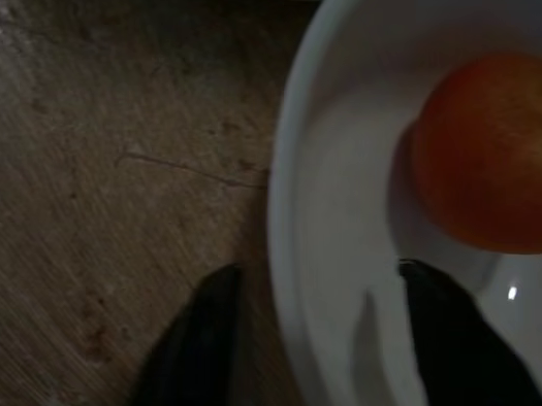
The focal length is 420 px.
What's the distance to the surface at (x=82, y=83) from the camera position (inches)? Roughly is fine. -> That's 5 in.
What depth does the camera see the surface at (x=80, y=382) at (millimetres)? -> 114 mm, roughly.
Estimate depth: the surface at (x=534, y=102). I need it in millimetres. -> 114 mm from the camera.
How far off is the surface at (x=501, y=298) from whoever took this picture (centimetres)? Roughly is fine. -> 16 cm, roughly.
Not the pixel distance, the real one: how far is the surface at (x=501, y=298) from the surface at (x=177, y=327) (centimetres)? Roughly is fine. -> 13 cm
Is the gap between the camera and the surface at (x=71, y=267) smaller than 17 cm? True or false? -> true
